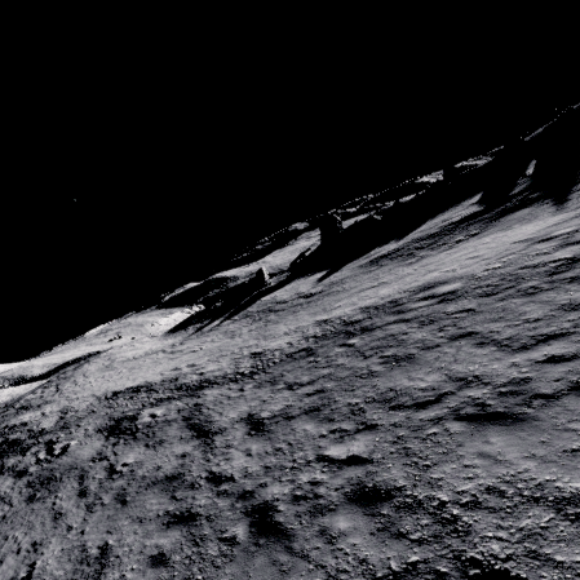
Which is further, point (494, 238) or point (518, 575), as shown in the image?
point (494, 238)

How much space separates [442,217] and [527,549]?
3587cm

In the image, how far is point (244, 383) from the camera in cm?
1554

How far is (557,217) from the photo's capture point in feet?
60.9

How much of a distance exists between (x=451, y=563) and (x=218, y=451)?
6.95 metres

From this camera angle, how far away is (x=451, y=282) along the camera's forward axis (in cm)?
1648

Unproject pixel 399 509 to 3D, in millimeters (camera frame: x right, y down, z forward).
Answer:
(1572, 3200, 5861)

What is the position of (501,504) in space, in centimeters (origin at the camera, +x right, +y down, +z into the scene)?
(265, 273, 524)

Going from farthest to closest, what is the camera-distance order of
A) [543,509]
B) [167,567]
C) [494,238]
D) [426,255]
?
1. [426,255]
2. [494,238]
3. [167,567]
4. [543,509]

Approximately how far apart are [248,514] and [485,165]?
157 ft

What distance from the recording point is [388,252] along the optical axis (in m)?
34.0

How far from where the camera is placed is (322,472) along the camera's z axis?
24.9ft

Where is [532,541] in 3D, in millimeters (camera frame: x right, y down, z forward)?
(2668, 2809, 4590)

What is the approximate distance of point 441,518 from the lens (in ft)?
17.7

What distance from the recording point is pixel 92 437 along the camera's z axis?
16544 mm

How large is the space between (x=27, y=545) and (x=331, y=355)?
10.5 meters

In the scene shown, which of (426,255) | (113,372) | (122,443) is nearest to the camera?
(122,443)

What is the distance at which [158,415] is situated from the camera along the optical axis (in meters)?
15.9

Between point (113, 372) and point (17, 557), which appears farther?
point (113, 372)

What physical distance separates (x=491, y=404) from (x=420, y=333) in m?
5.05

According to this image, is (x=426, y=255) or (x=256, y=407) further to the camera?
(x=426, y=255)

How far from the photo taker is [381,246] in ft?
133

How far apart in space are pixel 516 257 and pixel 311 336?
8102 millimetres
